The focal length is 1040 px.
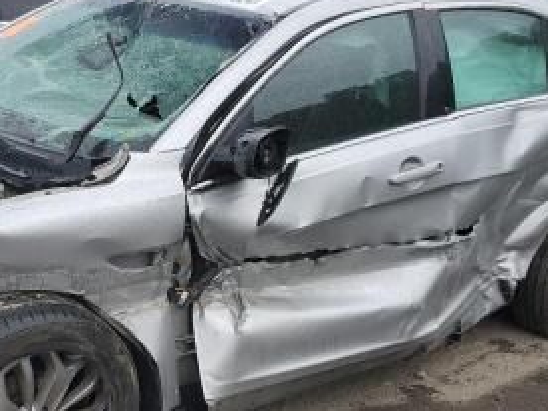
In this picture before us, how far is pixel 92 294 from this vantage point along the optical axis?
3.14m

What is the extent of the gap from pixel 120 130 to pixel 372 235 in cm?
104

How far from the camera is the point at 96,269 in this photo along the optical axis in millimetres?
3115

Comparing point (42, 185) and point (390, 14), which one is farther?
point (390, 14)

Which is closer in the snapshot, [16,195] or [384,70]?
[16,195]

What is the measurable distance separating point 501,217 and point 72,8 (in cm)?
203

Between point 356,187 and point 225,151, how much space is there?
613 mm

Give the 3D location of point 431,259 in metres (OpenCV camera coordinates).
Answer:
(0.62, 0.22, 4.19)

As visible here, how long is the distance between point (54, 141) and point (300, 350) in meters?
1.13

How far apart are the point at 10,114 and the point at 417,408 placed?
202cm

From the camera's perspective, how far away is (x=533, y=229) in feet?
15.5

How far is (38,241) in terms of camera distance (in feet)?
9.71

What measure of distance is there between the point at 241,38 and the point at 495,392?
1910 millimetres

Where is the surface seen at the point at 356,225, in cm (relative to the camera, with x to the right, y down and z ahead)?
(30, 7, 383)

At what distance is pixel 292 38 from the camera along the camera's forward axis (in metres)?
3.73

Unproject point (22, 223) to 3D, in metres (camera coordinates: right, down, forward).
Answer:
(-0.72, 0.05, 2.94)

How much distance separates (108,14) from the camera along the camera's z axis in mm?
4183

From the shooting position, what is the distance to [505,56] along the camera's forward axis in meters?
4.56

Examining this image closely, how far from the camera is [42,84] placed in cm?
392

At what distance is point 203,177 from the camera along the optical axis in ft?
11.0
